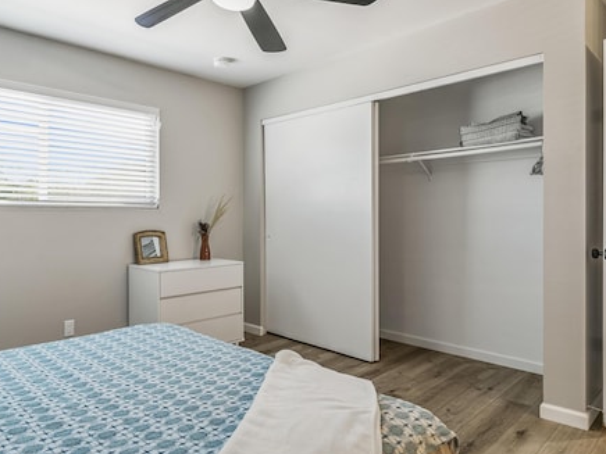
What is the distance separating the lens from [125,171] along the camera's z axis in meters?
3.60

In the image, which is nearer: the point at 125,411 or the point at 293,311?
the point at 125,411

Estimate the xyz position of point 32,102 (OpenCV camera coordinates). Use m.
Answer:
(-1.95, -0.90, 3.04)

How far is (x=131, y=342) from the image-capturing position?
2.07 m

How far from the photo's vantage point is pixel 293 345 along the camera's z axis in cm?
402

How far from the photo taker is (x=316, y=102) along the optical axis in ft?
12.7

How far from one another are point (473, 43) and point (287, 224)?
2.11m

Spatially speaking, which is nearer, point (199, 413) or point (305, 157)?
point (199, 413)

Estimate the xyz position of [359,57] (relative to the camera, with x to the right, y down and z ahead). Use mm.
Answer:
(440, -1350, 3533)

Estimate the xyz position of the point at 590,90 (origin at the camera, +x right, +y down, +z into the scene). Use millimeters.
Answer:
(1585, -760, 2577)

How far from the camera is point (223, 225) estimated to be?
14.3 feet

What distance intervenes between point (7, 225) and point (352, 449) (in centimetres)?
285

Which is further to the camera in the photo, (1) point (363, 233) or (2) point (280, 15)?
(1) point (363, 233)

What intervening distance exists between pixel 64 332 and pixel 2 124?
1563 millimetres

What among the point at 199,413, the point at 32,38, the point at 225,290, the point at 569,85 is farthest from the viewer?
the point at 225,290

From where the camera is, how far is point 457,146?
3778mm

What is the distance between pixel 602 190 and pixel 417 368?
1743 millimetres

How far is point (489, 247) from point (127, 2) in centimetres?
316

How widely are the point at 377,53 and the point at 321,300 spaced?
6.80 feet

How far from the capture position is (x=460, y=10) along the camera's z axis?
9.44 feet

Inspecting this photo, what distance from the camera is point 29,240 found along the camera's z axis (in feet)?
9.88

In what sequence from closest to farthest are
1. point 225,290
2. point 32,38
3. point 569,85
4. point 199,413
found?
point 199,413 < point 569,85 < point 32,38 < point 225,290

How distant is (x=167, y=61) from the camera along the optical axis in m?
3.64
